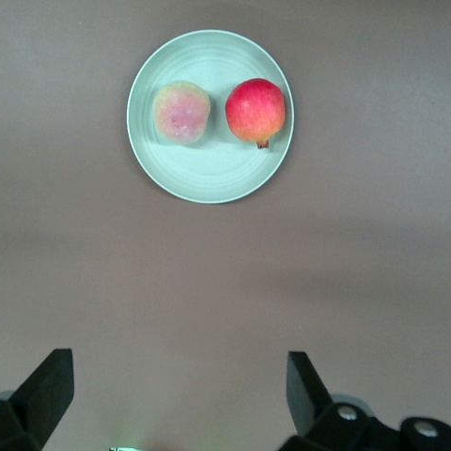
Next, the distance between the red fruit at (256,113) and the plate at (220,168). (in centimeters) 11.0 centimeters.
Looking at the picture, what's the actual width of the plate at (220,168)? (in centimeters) 22.5 centimeters.
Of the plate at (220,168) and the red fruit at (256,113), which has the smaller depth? The red fruit.
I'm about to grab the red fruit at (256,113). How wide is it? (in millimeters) 74 millimeters.
